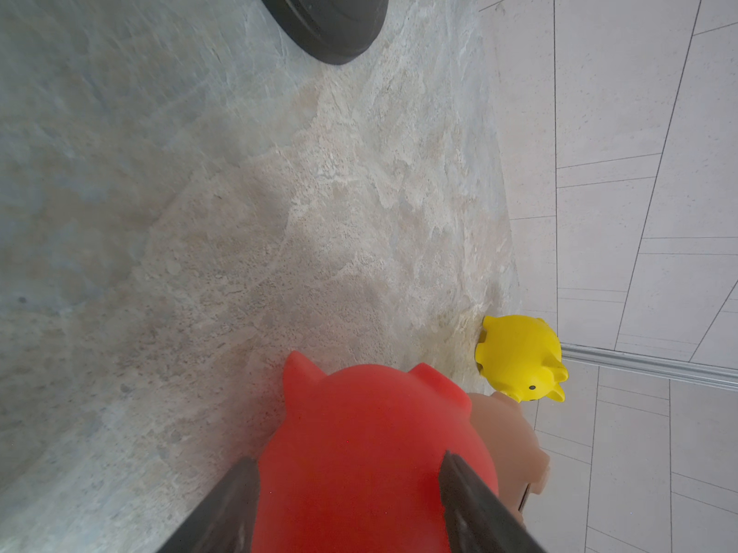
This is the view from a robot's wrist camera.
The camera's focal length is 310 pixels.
The peach-pink piggy bank near column 508, row 431 has a depth from the camera of two hundred sixty-one millimetres.
Taking depth into account, the peach-pink piggy bank near column 508, row 431 and the spot at pixel column 660, row 459 are seven hundred twenty-seven millimetres apart.
A string stretched from the spot at pixel column 534, row 87 to the spot at pixel column 109, row 152 would measure four hundred eighty-seven millimetres.
The spot at pixel column 304, row 224 is at a depth of one hundred sixty-one millimetres.
